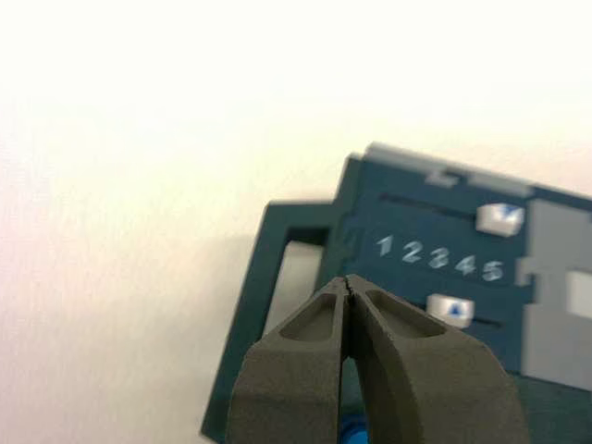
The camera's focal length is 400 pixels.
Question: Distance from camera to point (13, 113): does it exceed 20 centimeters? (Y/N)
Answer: Y

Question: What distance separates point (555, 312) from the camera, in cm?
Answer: 20.2 centimeters

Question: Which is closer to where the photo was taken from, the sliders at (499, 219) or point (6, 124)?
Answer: the sliders at (499, 219)

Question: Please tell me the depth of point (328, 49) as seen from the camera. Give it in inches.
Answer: 14.4 inches

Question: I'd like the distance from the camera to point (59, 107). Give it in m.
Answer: 0.336 meters

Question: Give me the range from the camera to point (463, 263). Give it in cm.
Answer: 21.0 centimeters

